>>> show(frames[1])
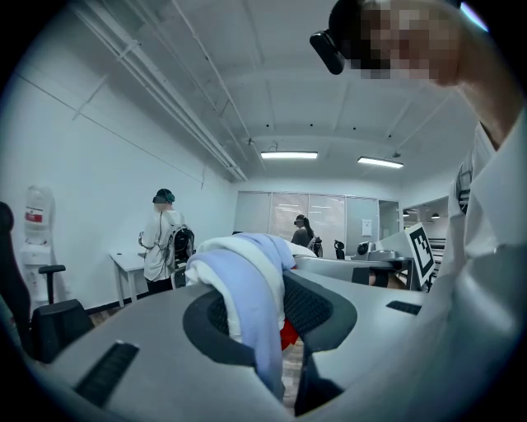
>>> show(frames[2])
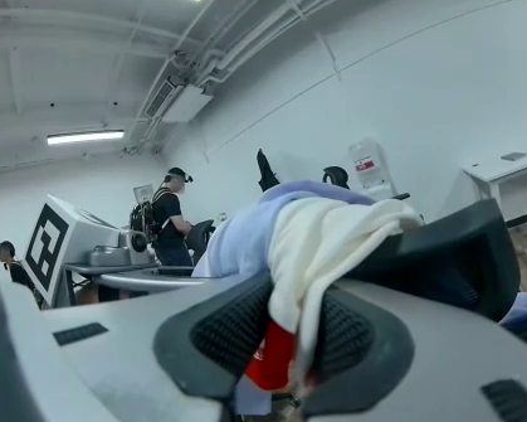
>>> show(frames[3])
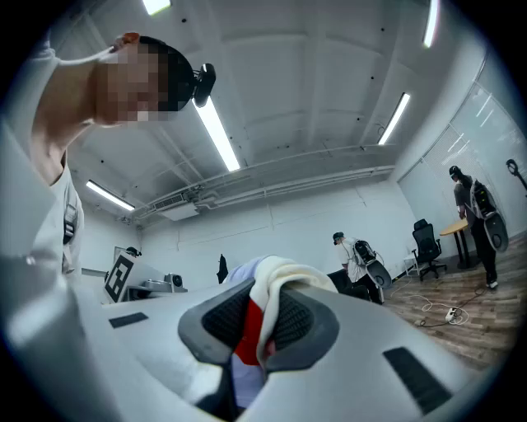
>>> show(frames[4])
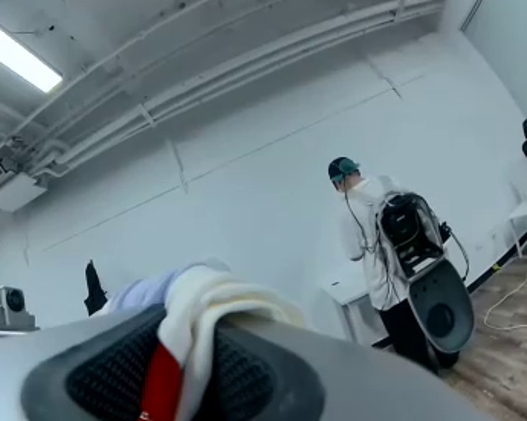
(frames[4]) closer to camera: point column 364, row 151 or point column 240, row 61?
Going with point column 240, row 61.
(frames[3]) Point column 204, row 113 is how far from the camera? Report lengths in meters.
The camera is 1.0 metres from point column 204, row 113.
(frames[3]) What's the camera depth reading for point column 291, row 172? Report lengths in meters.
3.1 metres.
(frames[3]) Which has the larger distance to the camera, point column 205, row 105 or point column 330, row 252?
It's point column 330, row 252.
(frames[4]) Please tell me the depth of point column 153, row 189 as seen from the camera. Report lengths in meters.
Around 2.2 metres.
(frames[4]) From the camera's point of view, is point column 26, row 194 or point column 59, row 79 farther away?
Point column 26, row 194 is further.
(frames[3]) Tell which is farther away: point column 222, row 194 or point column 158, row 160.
Point column 222, row 194.
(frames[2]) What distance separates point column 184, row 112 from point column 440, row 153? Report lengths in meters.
The distance is about 3.4 metres.
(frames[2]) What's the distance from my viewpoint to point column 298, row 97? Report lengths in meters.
Around 1.9 metres.
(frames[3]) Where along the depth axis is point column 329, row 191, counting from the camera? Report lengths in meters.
That's 3.0 metres.
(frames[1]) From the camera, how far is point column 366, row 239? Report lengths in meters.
About 2.9 metres from the camera.
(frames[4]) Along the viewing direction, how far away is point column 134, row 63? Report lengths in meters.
The camera is 2.0 metres from point column 134, row 63.
